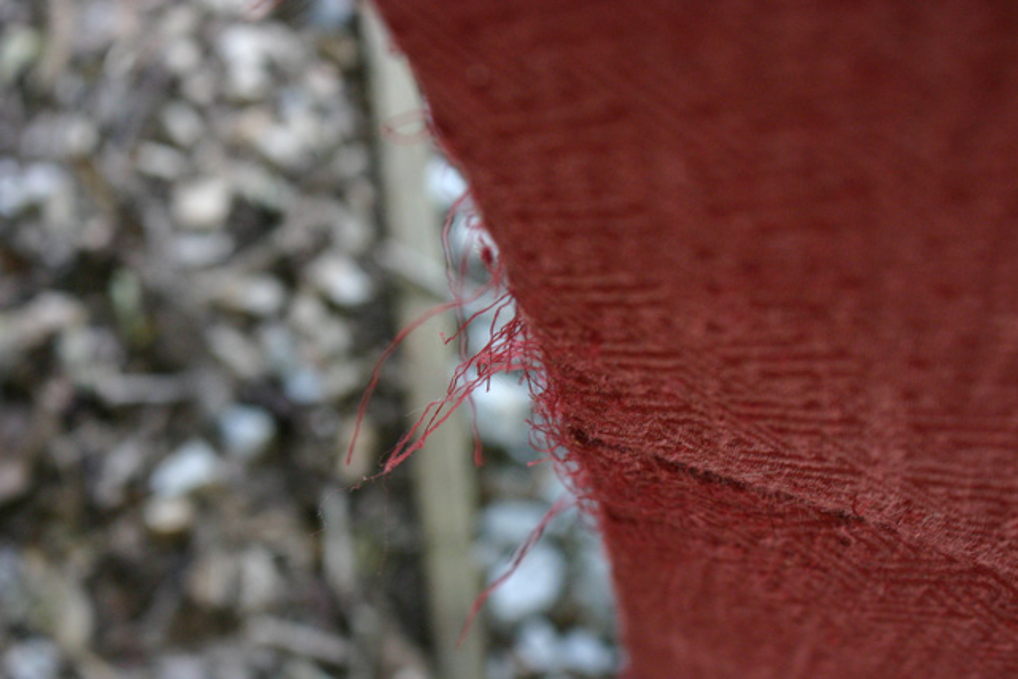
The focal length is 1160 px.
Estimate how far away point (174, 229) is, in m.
0.442
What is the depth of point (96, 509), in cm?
42.1
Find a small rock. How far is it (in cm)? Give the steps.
Location: (530, 585)
Endpoints: (495, 617), (560, 555)
Span in pixels = √((560 − 495)² + (617 − 555)²) = 90 px
Real span ≈ 3.5 cm
Distance = focal length × real span / span in pixels = 1160 × 3.5 / 90 = 45.1 cm
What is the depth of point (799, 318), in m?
0.195
